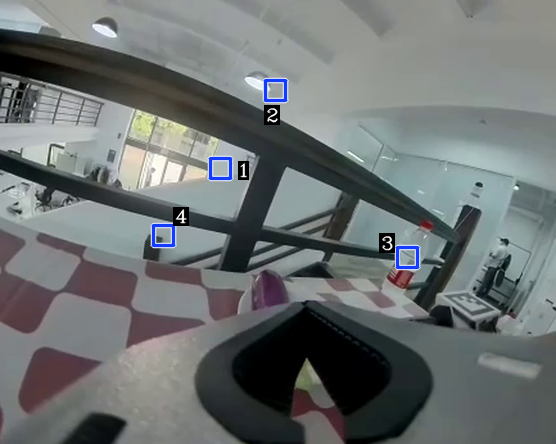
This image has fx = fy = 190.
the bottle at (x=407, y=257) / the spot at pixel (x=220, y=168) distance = 5.96 m
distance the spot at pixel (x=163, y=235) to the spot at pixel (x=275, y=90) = 5.14 m
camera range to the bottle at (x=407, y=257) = 0.46 m
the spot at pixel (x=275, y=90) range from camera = 4.97 m
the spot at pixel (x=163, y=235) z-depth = 1.86 m
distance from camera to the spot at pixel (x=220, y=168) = 5.76 m
